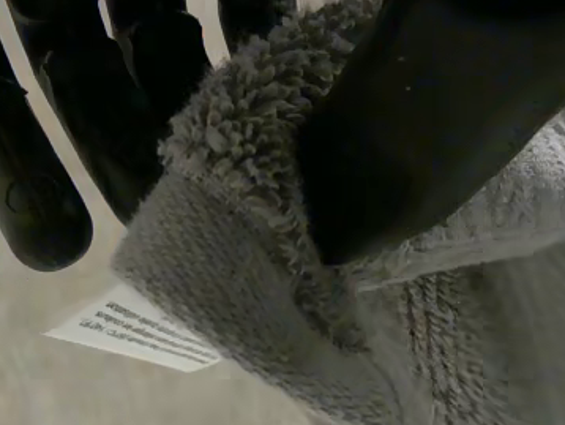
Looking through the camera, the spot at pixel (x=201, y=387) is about 69.6 centimeters away.
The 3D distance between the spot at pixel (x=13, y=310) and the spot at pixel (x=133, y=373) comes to 14.8 centimeters.
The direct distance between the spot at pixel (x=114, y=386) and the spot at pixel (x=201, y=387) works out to 9.8 centimeters.
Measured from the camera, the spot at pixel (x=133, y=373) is 67.6 centimeters away.
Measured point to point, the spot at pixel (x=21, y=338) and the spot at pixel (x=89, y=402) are 10.3 centimeters apart.
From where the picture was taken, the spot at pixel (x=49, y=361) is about 65.4 centimeters away.
